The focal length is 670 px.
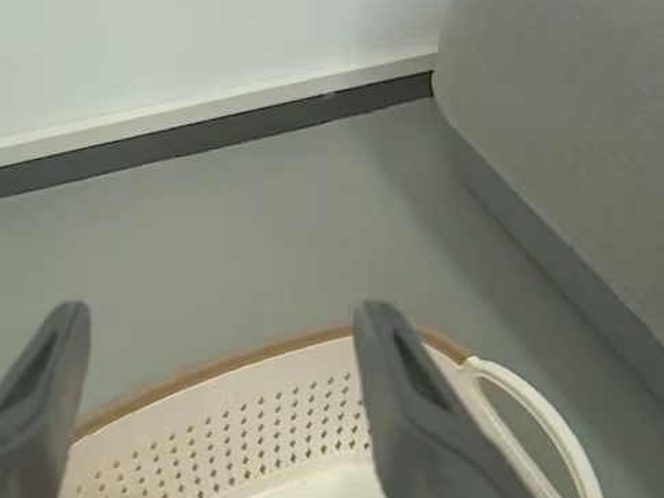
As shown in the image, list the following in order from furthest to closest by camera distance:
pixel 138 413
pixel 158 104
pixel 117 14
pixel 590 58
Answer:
pixel 158 104 > pixel 117 14 > pixel 590 58 > pixel 138 413

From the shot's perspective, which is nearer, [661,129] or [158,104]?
[661,129]

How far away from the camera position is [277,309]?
24.30 inches

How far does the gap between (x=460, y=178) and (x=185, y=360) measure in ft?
1.11

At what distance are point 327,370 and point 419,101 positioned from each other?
50.0cm

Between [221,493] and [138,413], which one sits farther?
[221,493]

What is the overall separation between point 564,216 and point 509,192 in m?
0.07

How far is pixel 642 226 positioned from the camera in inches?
19.79

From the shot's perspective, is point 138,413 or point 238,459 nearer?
point 138,413

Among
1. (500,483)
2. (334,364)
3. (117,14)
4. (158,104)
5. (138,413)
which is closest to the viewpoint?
(500,483)

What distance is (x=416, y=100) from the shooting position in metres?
0.86

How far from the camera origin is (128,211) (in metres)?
0.67

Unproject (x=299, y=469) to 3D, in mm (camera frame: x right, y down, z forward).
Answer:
(-24, 171, 504)

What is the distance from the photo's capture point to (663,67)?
0.47 metres

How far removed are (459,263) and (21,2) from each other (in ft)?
1.56

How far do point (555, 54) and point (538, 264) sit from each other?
0.760 ft

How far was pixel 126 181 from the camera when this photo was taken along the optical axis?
69.7 centimetres

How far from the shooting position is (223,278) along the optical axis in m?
0.63

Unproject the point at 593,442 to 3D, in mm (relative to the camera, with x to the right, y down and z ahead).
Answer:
(217, 162, 576)

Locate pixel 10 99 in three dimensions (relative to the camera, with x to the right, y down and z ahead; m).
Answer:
(-0.300, -0.143, 0.593)

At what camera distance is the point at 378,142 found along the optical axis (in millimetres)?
798

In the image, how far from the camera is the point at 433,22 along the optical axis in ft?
2.61

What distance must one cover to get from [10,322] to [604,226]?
49.8 centimetres
